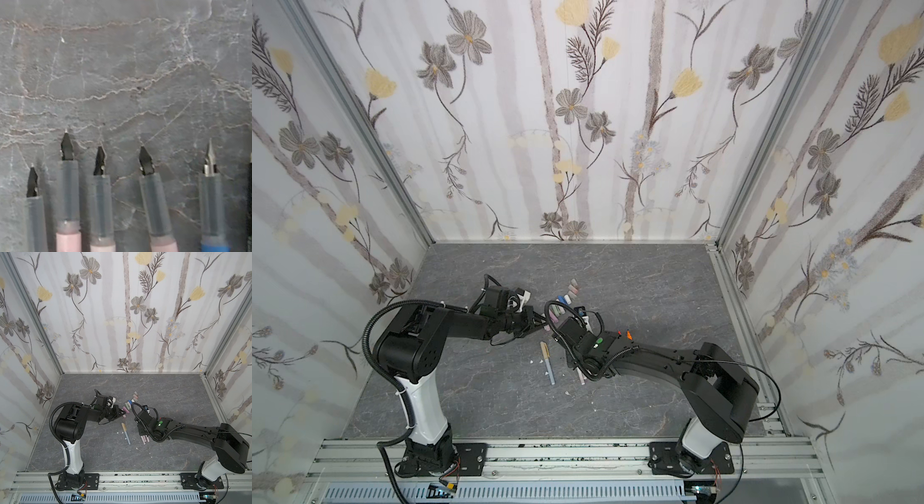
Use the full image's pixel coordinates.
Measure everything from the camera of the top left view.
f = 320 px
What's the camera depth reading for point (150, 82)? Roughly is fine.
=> 174 mm
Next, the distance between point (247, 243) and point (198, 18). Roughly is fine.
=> 108 mm
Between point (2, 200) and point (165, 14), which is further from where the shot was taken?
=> Point (165, 14)
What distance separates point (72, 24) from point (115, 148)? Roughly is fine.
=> 65 mm
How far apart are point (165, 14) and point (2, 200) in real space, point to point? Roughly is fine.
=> 124 mm
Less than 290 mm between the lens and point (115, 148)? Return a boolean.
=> True
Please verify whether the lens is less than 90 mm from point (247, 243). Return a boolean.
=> False
